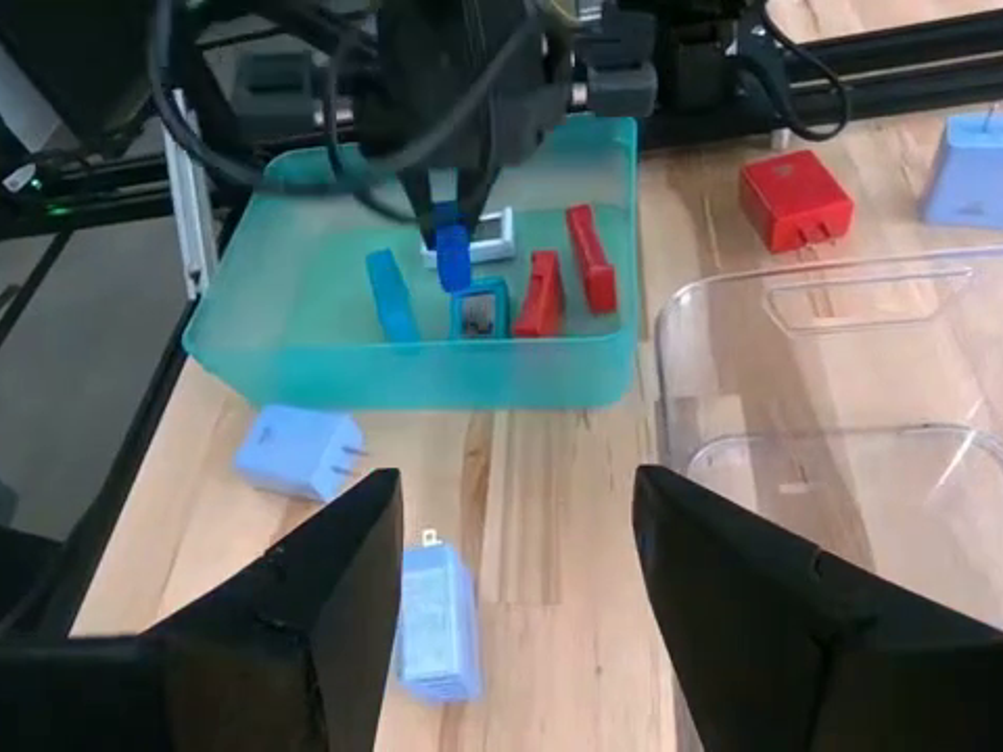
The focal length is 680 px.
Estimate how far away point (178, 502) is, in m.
0.403
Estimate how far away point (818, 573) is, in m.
0.070
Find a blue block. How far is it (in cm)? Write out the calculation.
Location: (993, 153)
Edge pixels: (986, 225), (994, 115)
Apparent size = √((994 - 986)² + (225 - 115)²) = 110 px
Real size ≈ 6.0 cm
Distance = focal length × real size / apparent size = 680 × 6.0 / 110 = 37.1 cm
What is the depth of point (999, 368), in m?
0.330
